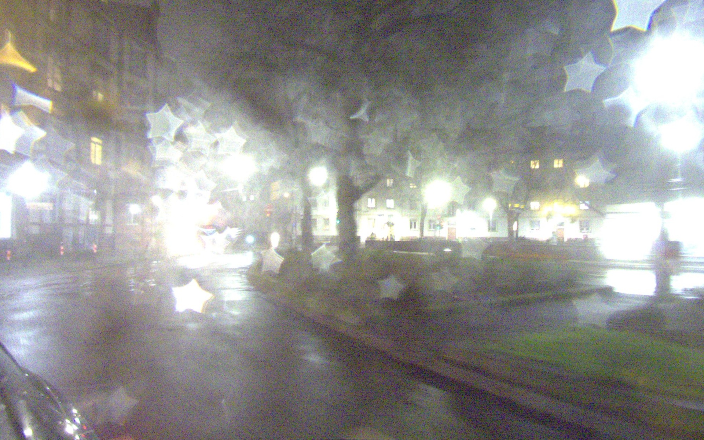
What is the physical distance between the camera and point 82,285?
9.95 metres

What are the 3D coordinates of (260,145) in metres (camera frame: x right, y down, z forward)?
(-3.65, -2.99, 15.44)

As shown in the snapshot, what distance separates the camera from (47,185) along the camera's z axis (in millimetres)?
20114

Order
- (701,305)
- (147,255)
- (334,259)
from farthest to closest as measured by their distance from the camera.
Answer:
(147,255) → (334,259) → (701,305)

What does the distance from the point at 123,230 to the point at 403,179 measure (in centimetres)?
3754

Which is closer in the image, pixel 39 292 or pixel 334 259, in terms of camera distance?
pixel 39 292

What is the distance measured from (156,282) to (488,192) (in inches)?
2059

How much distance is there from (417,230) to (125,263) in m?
42.7

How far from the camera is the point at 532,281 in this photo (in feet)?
25.3

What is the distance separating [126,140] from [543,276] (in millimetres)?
27933

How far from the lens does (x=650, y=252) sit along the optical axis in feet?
54.6

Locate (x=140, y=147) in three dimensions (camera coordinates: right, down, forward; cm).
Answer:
(-1543, -518, 2738)

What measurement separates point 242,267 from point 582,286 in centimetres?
1277

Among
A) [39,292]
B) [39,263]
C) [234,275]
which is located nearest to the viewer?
[39,292]

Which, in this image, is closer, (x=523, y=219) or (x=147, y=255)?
(x=147, y=255)

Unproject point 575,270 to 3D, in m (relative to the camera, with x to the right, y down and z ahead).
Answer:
(5.14, 1.13, 8.22)

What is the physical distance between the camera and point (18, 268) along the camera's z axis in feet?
46.4

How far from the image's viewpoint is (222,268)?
51.1 feet

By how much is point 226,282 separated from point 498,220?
5118cm

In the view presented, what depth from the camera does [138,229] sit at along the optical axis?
2713 cm

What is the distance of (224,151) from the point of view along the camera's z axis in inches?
581

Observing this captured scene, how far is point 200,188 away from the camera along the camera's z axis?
71.0 metres

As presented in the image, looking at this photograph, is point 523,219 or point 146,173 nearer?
point 146,173
